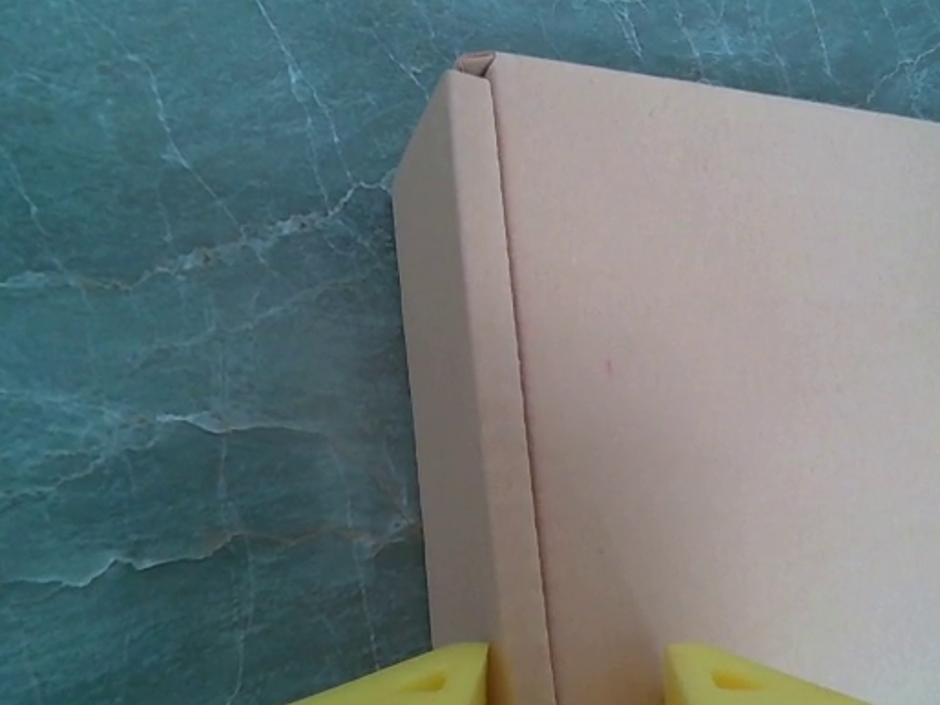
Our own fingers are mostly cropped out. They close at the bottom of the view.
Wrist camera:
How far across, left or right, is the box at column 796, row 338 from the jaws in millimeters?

34 millimeters right

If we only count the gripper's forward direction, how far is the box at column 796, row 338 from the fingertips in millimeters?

38 millimeters

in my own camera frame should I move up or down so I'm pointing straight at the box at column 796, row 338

Up

